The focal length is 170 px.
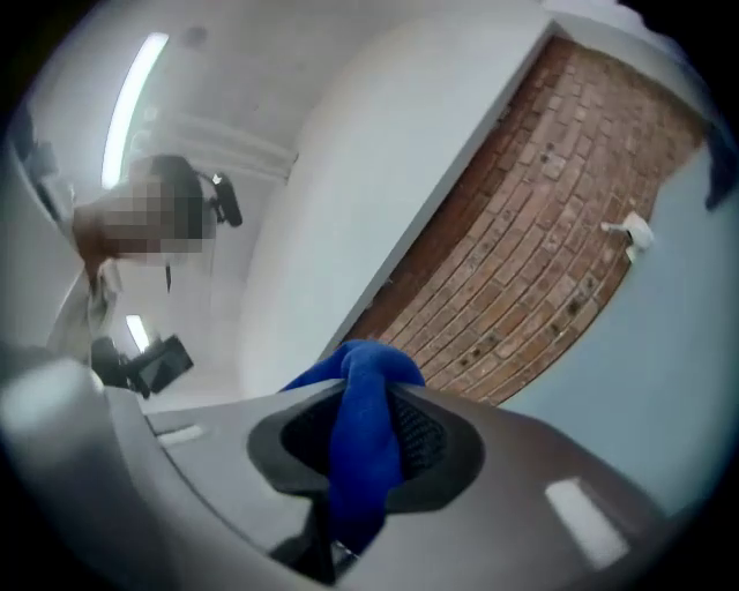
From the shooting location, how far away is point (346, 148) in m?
0.790

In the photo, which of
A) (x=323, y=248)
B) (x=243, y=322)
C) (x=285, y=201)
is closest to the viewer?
(x=323, y=248)

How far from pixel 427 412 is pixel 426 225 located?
0.729 m

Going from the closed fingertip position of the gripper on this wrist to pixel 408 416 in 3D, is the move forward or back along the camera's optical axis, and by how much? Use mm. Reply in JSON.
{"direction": "back", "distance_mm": 29}

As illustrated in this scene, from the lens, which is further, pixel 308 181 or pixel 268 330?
pixel 268 330

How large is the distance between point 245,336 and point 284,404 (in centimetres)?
267.9

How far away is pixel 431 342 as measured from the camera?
0.670 m

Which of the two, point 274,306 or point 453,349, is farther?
point 274,306

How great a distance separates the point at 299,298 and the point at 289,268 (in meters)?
0.267

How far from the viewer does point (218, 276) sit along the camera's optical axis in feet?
5.657

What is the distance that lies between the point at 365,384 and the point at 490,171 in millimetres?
802

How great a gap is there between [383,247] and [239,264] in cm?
202.8

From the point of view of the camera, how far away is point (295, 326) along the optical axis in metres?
1.076

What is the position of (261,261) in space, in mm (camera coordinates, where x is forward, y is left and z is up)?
(1579, 1108, 334)

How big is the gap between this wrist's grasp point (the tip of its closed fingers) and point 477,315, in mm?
595

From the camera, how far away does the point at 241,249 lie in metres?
1.710

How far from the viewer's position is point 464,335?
0.587m

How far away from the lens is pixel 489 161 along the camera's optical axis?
19.62 inches

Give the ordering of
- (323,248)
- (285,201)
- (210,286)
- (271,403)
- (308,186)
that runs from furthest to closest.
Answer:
(210,286)
(285,201)
(308,186)
(323,248)
(271,403)

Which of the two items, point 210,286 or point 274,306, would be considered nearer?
point 274,306

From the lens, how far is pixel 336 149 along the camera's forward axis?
0.851m

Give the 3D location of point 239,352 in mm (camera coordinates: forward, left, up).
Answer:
(2413, 2181, -964)

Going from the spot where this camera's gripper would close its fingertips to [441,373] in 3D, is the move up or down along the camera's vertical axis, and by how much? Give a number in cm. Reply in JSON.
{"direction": "down", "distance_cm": 26.3}

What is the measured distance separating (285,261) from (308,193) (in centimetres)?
50.4

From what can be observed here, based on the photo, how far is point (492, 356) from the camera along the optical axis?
0.520 meters

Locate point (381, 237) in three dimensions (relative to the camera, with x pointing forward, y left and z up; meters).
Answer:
(0.646, -0.039, 0.219)

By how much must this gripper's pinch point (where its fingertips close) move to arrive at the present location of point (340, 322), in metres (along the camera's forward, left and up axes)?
(0.694, 0.139, -0.079)
